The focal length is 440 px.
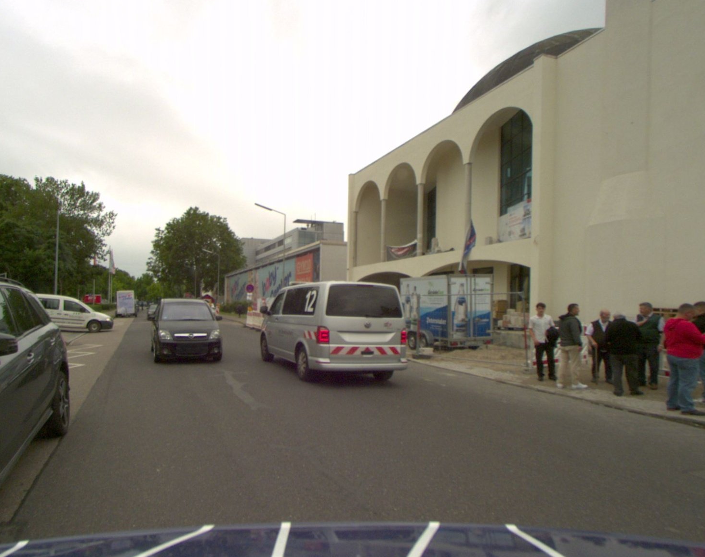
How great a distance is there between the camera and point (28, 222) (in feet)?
168

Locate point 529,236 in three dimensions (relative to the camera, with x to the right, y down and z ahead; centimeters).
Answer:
(770, -180, 2138)

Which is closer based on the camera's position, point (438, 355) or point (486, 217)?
point (438, 355)

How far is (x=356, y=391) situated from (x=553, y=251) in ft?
45.5

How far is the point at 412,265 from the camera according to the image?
27.5 metres

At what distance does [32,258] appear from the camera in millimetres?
46363

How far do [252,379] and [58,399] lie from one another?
4.62 m

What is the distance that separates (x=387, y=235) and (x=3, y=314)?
3303cm

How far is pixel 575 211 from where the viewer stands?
18.7 meters

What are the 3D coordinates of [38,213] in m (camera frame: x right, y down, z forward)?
(-41.30, -8.56, 52.53)

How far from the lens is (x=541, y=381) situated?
1066cm

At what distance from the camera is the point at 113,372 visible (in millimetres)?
9370

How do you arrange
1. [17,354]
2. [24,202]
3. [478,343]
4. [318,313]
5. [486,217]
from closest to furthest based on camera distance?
[17,354] < [318,313] < [478,343] < [486,217] < [24,202]

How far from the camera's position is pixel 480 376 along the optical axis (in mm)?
12085

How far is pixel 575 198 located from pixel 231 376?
15484 millimetres

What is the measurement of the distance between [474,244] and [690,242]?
9.04 meters

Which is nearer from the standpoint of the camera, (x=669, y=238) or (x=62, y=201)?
(x=669, y=238)

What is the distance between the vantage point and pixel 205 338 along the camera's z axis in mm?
10025

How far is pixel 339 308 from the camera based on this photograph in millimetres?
7181

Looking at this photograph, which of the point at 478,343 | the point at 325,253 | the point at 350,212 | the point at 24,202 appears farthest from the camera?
the point at 24,202

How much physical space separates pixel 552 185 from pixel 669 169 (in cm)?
410

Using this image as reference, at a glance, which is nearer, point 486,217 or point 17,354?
point 17,354

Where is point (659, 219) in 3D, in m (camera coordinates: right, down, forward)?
(9.59, -1.81, 15.85)
